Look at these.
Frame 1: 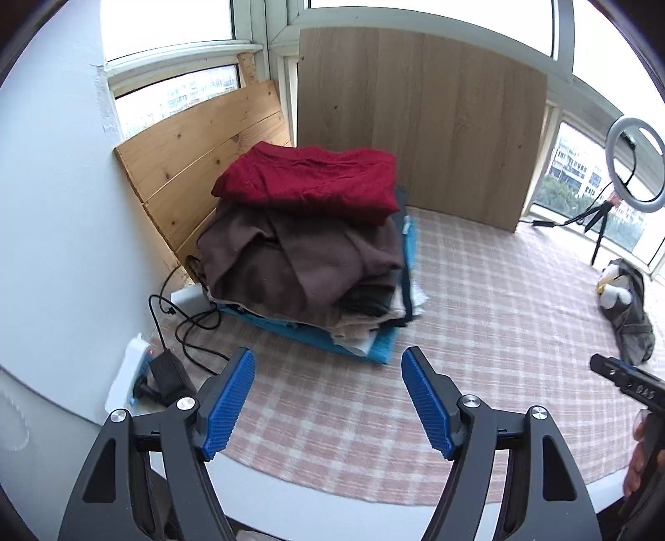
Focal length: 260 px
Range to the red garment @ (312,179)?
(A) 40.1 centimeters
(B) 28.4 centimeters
(B) 28.4 centimeters
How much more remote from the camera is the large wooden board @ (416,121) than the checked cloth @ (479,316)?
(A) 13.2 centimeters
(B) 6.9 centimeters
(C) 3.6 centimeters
(B) 6.9 centimeters
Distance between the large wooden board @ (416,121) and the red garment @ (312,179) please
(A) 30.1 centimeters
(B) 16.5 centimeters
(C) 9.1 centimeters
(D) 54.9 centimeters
(A) 30.1 centimeters
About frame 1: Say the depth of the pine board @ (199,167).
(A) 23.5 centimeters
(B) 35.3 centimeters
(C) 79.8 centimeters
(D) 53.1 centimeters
(B) 35.3 centimeters
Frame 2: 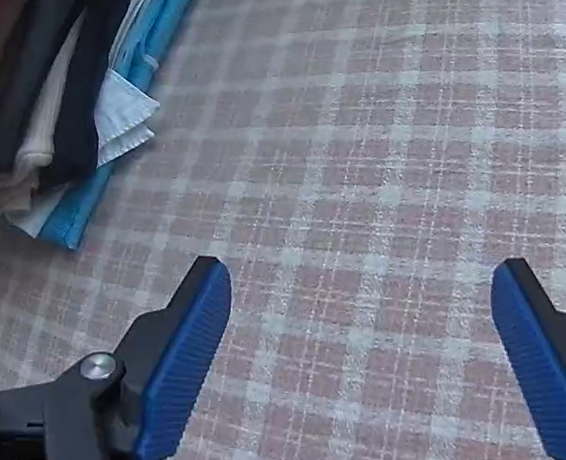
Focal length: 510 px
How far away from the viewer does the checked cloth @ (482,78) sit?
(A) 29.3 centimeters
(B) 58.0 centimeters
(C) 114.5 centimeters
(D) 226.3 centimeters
(A) 29.3 centimeters
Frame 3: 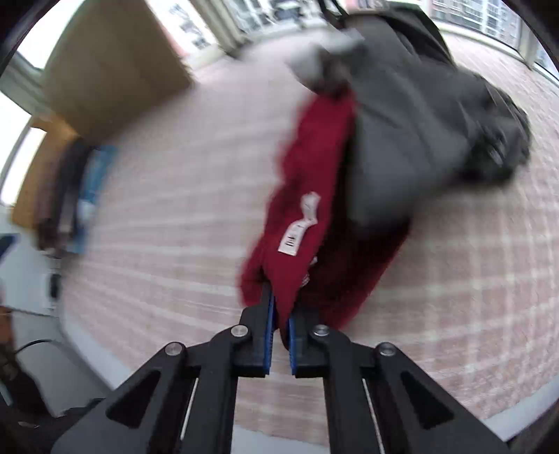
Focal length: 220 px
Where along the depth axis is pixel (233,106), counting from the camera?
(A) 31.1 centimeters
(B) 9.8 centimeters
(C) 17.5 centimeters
(A) 31.1 centimeters
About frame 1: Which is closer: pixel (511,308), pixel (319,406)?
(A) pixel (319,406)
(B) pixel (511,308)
(A) pixel (319,406)
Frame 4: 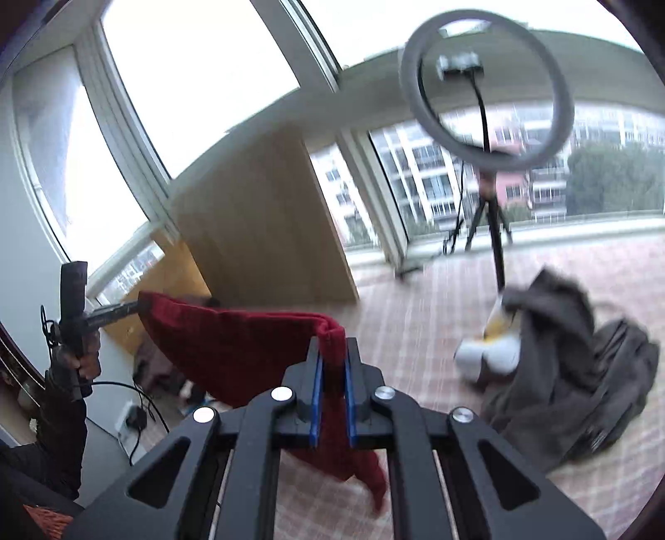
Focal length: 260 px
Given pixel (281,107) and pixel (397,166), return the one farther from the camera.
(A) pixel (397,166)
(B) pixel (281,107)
(A) pixel (397,166)
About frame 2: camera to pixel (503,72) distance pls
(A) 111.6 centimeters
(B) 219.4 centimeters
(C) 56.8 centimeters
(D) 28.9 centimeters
(D) 28.9 centimeters
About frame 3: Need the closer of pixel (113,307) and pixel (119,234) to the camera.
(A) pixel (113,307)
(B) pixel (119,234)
(A) pixel (113,307)
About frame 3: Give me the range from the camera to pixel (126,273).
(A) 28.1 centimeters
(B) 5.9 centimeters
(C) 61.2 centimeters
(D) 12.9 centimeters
(A) 28.1 centimeters
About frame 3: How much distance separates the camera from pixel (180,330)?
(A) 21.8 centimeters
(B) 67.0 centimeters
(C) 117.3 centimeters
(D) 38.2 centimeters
(A) 21.8 centimeters
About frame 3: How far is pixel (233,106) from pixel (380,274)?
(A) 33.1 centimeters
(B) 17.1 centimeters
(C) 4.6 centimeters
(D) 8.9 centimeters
(A) 33.1 centimeters
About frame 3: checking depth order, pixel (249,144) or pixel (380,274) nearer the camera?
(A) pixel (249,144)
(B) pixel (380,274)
(B) pixel (380,274)
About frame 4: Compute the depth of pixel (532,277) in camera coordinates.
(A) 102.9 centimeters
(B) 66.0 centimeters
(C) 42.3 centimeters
(C) 42.3 centimeters
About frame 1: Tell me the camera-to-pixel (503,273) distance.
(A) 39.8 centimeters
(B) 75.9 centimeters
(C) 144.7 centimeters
(A) 39.8 centimeters
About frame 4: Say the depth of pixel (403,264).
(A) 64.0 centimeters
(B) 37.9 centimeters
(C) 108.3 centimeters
(A) 64.0 centimeters
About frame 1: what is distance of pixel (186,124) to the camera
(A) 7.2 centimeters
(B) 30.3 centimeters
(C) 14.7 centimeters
(B) 30.3 centimeters
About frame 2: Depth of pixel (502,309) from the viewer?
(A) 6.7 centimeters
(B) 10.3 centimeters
(B) 10.3 centimeters
